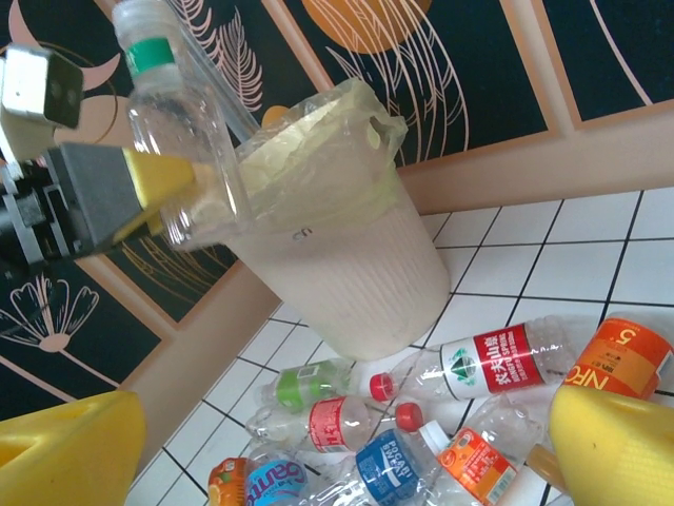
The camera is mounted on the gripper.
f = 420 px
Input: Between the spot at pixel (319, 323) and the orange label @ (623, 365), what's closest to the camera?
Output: The orange label @ (623, 365) is closer.
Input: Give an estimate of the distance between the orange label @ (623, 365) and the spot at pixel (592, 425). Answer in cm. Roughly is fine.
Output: roughly 32 cm
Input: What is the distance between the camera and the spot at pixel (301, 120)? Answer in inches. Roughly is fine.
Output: I'd estimate 25 in.
